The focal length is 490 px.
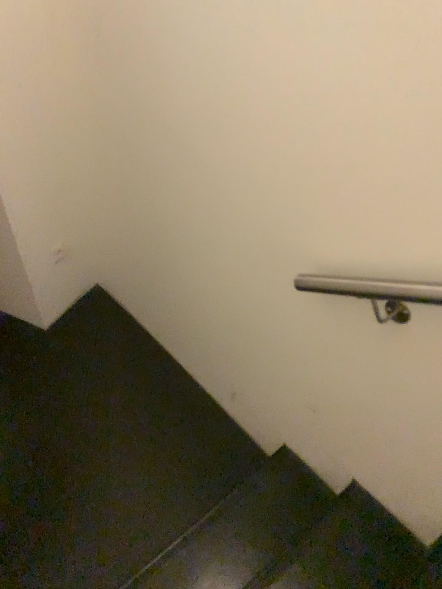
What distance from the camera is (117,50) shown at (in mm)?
1479

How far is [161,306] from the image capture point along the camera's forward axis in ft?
6.80

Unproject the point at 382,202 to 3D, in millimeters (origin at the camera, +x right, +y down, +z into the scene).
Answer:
(322, -171, 965)

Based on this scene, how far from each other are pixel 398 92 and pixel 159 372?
166 cm

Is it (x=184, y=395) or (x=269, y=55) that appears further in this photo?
(x=184, y=395)

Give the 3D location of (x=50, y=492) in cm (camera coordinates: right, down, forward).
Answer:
(-63, 76, 180)

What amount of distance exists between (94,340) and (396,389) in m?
1.55

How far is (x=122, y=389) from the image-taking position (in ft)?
7.03

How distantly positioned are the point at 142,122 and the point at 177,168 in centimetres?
19

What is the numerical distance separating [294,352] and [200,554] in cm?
69

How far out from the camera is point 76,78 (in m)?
1.73

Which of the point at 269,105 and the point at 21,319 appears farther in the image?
the point at 21,319

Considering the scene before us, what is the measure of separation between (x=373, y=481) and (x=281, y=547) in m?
0.35

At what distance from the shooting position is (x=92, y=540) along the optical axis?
1.68 m

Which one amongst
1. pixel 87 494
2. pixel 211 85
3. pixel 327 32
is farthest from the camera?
pixel 87 494

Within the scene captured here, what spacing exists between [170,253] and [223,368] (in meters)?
0.49

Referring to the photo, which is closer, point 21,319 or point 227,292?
point 227,292

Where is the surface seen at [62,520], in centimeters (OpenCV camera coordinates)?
(-56, 83, 173)

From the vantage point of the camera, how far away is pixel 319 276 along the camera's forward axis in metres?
1.12

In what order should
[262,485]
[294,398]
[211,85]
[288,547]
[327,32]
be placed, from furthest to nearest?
[262,485] → [294,398] → [288,547] → [211,85] → [327,32]

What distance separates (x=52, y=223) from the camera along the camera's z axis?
7.02ft

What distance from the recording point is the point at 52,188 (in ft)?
6.75

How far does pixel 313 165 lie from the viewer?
1.06 metres
